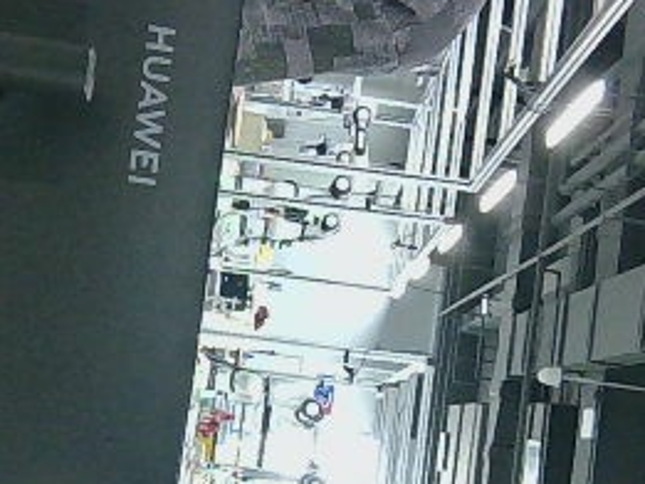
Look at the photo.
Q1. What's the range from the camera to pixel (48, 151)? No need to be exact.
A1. 75 centimeters

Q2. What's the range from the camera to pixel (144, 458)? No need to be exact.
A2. 73 centimeters

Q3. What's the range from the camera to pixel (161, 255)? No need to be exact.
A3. 74 centimeters

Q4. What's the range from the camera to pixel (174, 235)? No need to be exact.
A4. 74 centimeters

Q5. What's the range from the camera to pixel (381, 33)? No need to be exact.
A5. 131 centimeters

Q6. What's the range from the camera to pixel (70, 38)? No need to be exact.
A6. 76 centimeters

